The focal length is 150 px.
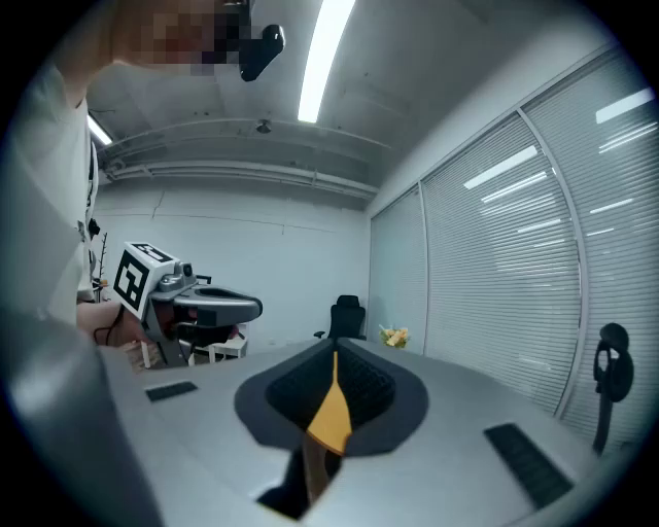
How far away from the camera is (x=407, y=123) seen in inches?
59.21

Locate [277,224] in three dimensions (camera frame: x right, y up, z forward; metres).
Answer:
(-0.849, 0.547, 2.288)

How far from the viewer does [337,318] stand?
2.163 meters

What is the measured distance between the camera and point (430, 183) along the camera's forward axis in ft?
4.091

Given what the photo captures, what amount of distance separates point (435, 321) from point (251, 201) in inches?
111.48

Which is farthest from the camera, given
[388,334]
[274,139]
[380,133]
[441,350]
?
[380,133]

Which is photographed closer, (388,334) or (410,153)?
(388,334)

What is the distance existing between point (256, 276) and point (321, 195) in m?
1.674

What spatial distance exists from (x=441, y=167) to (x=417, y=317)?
4.540 ft

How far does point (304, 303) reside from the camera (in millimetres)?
2223

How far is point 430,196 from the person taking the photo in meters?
1.254

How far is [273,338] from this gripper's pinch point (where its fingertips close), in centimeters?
238.9

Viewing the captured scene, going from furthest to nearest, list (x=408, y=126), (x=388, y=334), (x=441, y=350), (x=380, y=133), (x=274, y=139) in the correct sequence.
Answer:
(x=380, y=133) → (x=274, y=139) → (x=408, y=126) → (x=441, y=350) → (x=388, y=334)

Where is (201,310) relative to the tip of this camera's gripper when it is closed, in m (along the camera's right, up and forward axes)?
(-0.136, -0.002, 0.029)

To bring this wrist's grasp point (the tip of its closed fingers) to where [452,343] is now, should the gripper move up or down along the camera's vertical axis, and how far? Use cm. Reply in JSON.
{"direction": "down", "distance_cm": 55.3}

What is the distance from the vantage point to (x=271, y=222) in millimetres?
2273

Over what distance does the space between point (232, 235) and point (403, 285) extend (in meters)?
2.441

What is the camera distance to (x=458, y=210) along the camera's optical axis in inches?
38.10

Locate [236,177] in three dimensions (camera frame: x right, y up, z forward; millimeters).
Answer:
(-1420, 1223, 1922)

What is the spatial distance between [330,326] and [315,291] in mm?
583

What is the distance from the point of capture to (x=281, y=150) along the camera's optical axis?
225.2 cm

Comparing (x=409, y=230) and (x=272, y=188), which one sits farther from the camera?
(x=272, y=188)

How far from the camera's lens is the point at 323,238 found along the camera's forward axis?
7.913ft

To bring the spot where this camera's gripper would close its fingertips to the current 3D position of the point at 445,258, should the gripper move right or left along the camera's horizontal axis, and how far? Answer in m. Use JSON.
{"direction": "right", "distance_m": 0.901}

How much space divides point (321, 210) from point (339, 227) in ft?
1.338

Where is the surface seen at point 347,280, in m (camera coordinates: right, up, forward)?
(0.232, -0.314, 2.404)

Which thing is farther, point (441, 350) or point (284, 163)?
point (284, 163)
